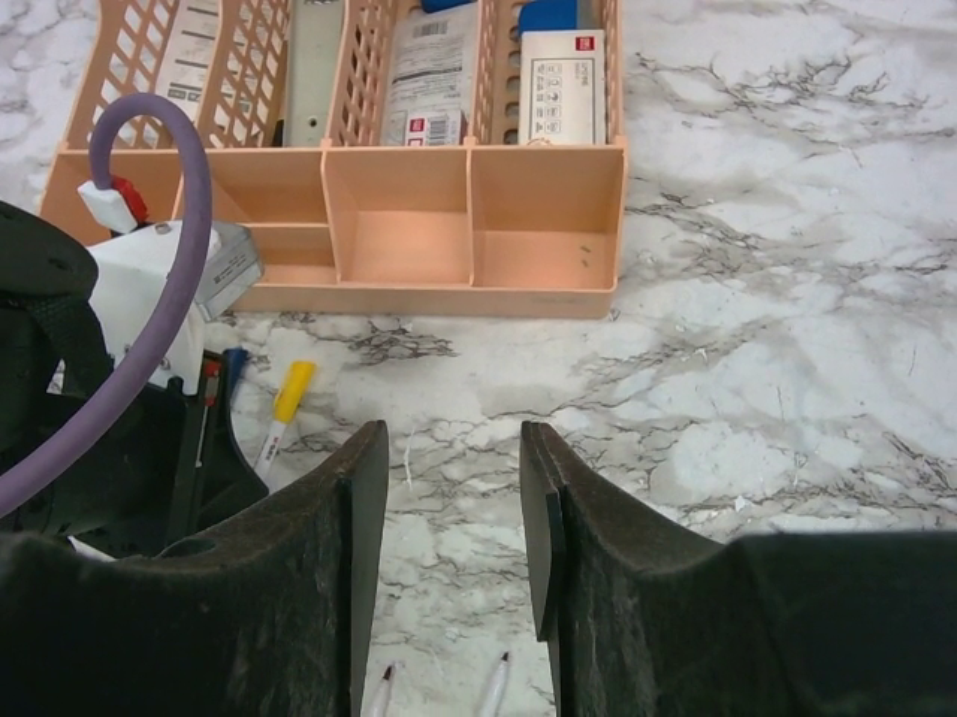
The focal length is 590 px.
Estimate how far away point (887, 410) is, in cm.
33.8
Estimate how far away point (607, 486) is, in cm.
9.9
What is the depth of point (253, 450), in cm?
36.7
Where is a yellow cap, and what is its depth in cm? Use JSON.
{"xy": [301, 372], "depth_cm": 37.4}
